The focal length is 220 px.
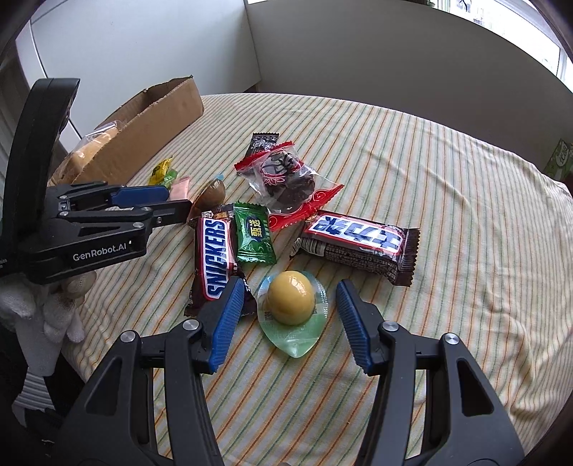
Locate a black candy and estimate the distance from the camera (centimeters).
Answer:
[263, 142], 19.9 centimeters

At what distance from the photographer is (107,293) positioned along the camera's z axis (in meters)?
0.135

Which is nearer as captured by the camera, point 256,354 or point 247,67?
point 256,354

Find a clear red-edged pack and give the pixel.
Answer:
[287, 179]

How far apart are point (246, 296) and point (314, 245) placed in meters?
0.049

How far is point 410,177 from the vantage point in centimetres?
16.4

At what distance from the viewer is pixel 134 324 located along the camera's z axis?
0.394 feet

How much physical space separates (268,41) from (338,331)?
2.614 feet

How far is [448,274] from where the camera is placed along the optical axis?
0.378 feet

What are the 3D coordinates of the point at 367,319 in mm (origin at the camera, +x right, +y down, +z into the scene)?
(32, 38, 80)

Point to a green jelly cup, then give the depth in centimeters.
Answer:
(291, 303), 10.6 centimeters

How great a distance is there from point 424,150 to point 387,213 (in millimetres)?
98

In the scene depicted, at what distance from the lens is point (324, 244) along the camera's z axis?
0.398ft

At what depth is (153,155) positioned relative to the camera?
0.791 ft

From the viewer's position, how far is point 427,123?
8.15 inches

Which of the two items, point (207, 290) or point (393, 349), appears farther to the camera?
point (207, 290)

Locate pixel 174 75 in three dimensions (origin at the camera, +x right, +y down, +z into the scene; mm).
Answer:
(-277, -369, 393)

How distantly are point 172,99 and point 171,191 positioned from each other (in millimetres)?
140

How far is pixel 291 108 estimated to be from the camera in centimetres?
24.8

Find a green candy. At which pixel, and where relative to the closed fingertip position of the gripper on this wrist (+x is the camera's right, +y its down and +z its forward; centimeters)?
(254,237), offset (-2.2, -3.0, 1.3)

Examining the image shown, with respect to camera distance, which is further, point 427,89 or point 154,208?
point 427,89
